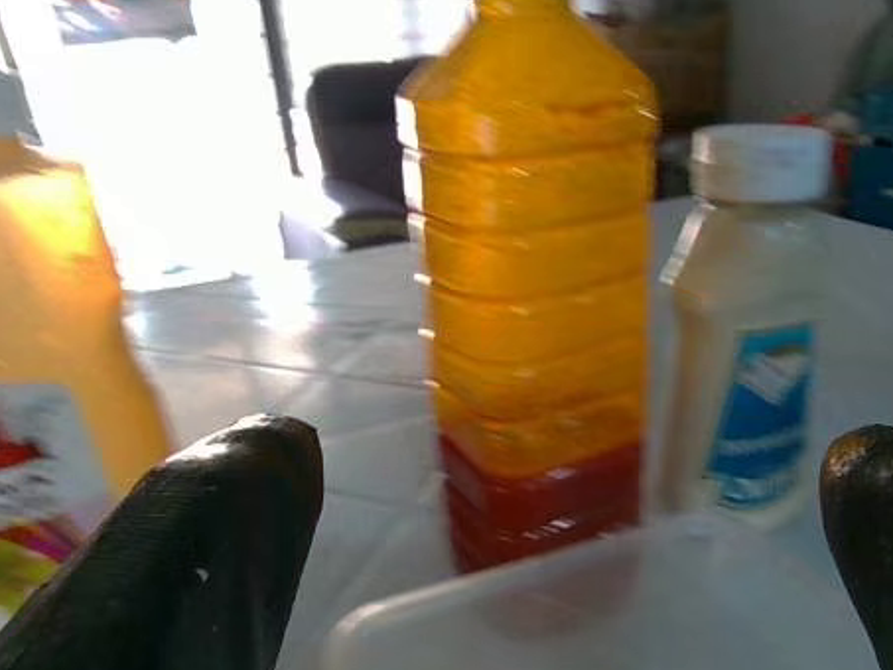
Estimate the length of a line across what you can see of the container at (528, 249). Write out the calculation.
Real size: about 6.2 cm
Opposite edges: (424, 263), (649, 234)
Size in pixels = sqrt((649 - 424)^2 + (263 - 234)^2) = 227 px
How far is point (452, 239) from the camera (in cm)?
20.9
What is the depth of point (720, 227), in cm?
25.4
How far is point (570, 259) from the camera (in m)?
0.21
